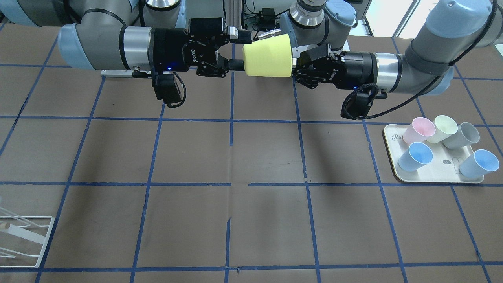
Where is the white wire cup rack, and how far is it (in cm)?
(43, 239), 73.3 cm
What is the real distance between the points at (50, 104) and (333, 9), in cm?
103.7
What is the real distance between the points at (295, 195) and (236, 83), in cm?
48.4
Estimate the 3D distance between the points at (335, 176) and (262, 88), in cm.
42.4
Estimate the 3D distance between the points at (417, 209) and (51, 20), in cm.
103.6
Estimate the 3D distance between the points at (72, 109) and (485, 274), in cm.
137.7
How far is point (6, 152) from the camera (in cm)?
86.5
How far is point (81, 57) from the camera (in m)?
0.463
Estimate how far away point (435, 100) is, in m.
1.059
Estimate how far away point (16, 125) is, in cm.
91.5
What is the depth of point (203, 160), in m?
0.892
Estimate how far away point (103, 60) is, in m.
0.469
